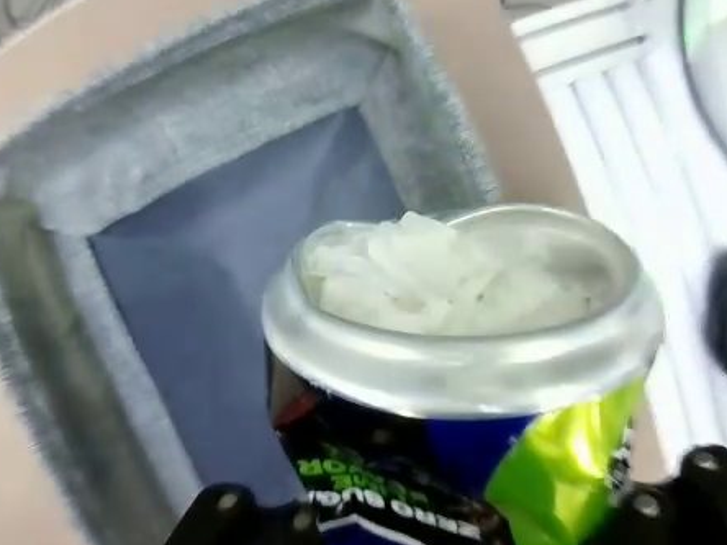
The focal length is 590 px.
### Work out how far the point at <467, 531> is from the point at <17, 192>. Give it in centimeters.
They're about 27.2cm apart.

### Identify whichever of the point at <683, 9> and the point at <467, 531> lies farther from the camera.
That would be the point at <683, 9>.

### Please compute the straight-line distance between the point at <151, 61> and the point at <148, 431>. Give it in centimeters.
Roughly 18.7cm.

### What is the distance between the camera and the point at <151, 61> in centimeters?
Looks like 21.6cm.

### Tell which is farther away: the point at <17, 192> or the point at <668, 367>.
The point at <668, 367> is more distant.

